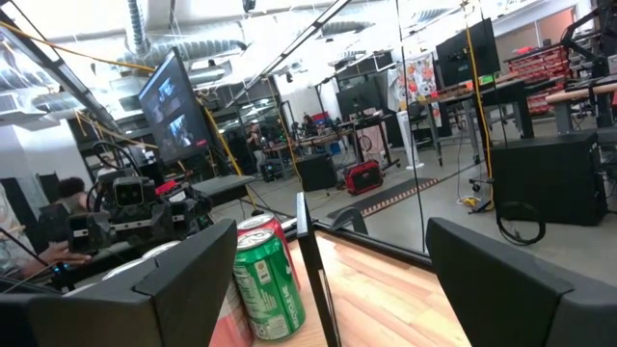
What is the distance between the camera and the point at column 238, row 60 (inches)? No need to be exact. Estimated at 192 in.
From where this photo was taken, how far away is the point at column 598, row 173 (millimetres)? Depth: 1804 mm.
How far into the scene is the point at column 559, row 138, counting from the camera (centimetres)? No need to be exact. Looks like 194 cm.
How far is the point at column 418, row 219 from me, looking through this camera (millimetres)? About 2687 mm.
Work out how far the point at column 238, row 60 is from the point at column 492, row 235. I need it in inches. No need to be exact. Just about 167 in.
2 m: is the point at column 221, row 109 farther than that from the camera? Yes
